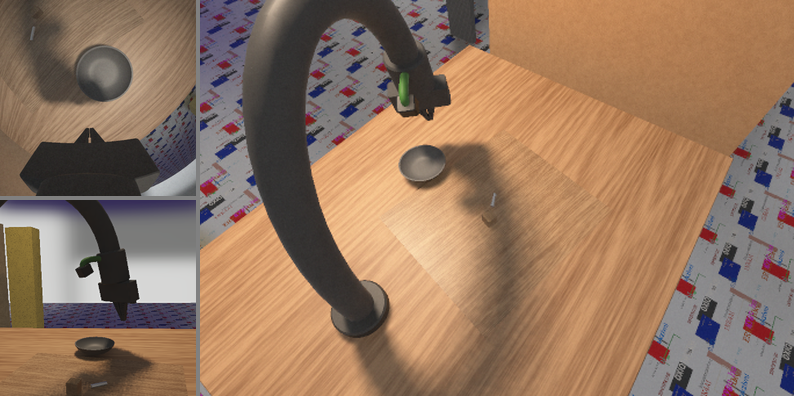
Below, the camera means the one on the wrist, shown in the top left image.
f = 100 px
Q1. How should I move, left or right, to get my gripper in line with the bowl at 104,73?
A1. Right, no doubt.

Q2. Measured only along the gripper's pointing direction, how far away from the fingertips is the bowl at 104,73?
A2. 5.2 centimetres more.

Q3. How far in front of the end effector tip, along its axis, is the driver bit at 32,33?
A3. Something like 4.2 centimetres.

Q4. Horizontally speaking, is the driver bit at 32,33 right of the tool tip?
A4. nope

